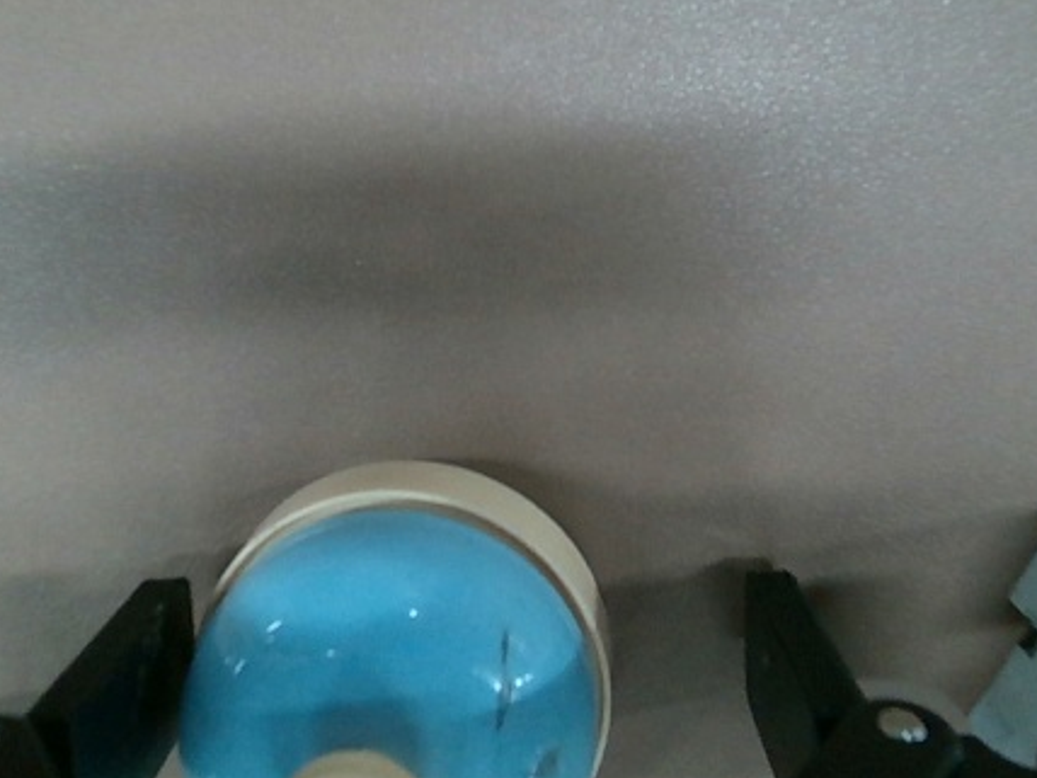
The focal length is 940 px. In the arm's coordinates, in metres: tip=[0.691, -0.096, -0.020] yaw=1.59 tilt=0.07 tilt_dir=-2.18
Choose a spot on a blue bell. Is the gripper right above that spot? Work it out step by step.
Blue bell: at (396, 633)
Where the gripper would land: (469, 592)
Offset right in the image ≈ -0.003 m
Offset up in the image ≈ 0.016 m (measured in the arm's xy plane; from this camera angle, the point appears below the landing spot)
Image right, in the arm's axes = (cos(yaw), sin(yaw)) = (cos(1.59), sin(1.59)) = (-0.019, 1.000)
Image up, in the arm's axes = (-sin(yaw), cos(yaw)) = (-1.000, -0.019)
Move = offset right × image right + offset up × image up = -0.003 × (-0.019, 1.000) + 0.016 × (-1.000, -0.019) = (-0.016, -0.003) m
New position = tip + move = (0.691, -0.096) + (-0.016, -0.003) = (0.675, -0.099) m
Distance to move = √((-0.016)² + (-0.003)²) = 0.016 m
Lined up (within 0.02 m)? 0.016 < 0.02, so yes
